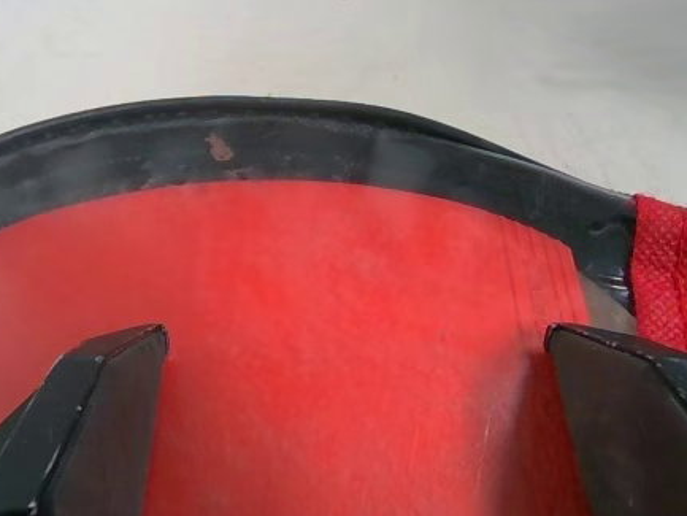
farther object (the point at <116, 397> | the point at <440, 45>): point at <440, 45>
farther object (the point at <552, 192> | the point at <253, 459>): point at <552, 192>
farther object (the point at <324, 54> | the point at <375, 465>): point at <324, 54>
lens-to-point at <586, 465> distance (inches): 3.6
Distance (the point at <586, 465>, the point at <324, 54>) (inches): 5.1
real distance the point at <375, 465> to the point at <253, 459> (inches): 0.7
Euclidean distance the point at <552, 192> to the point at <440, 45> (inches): 3.0
